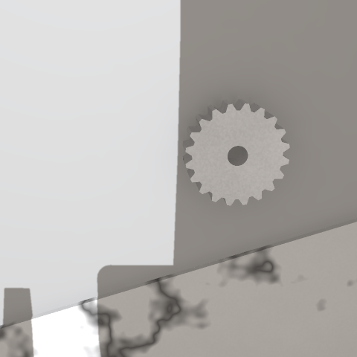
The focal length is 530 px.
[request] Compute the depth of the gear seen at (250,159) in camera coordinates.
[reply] Depth: 169 millimetres.
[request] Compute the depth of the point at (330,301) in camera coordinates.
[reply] Depth: 195 millimetres.
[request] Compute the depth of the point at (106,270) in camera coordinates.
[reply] Depth: 186 millimetres.
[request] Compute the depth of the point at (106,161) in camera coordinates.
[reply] Depth: 175 millimetres.
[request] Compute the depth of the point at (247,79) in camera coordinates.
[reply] Depth: 172 millimetres.
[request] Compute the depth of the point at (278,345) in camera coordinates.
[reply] Depth: 198 millimetres.
